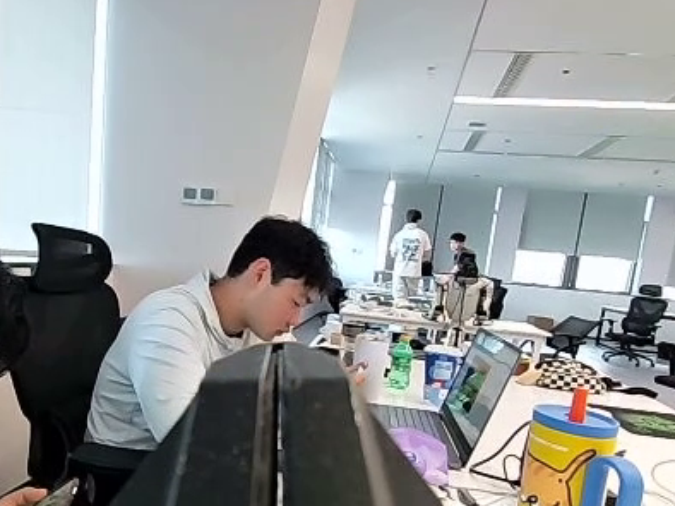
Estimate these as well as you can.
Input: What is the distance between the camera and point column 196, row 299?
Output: The estimated depth of point column 196, row 299 from the camera is 1075 mm.
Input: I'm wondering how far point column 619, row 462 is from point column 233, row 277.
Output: distance from point column 233, row 277 to point column 619, row 462 is roughly 801 mm
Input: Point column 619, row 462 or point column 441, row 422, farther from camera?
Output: Given point column 619, row 462 and point column 441, row 422, the farther one from the lens is point column 441, row 422.
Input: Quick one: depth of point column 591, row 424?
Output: The estimated depth of point column 591, row 424 from the camera is 569 mm.
